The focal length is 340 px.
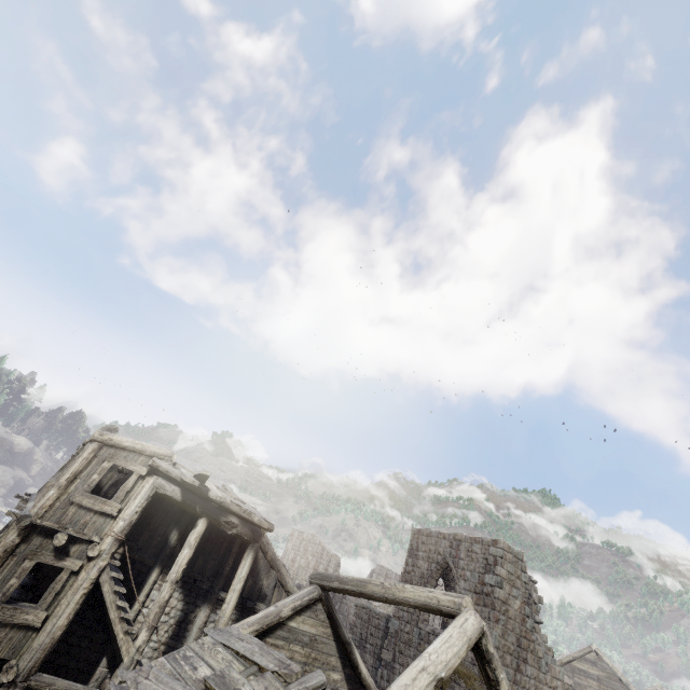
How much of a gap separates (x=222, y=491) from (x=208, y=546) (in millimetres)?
2528

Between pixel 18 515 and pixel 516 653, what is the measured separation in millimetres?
19110

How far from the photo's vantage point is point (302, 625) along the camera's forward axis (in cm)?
916

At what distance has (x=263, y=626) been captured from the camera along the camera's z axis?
8250 millimetres

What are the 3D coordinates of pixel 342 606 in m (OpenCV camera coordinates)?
(-0.29, 28.61, 37.75)

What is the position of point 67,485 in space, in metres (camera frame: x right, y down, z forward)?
(-8.22, 4.17, 10.22)

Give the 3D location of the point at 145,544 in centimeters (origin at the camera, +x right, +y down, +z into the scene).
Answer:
(-732, 732, 1262)

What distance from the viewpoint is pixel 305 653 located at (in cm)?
901

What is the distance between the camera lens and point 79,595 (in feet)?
31.4

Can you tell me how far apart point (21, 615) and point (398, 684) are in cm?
1010

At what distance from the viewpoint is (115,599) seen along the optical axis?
10.1 m

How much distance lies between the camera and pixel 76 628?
430 inches

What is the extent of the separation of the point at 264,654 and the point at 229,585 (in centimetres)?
904

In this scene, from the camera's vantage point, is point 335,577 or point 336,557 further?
point 336,557

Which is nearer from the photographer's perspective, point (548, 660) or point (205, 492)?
point (205, 492)

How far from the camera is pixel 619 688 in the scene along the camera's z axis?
68.0 ft

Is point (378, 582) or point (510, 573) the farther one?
point (510, 573)

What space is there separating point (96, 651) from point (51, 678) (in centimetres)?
255

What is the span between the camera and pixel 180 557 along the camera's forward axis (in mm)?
11367

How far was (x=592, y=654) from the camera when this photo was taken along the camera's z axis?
22.5m

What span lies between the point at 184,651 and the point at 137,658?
487 cm

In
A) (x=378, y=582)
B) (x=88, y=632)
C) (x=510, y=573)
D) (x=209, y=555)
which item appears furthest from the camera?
(x=510, y=573)

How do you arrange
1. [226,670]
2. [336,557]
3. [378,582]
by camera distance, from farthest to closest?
[336,557] → [378,582] → [226,670]
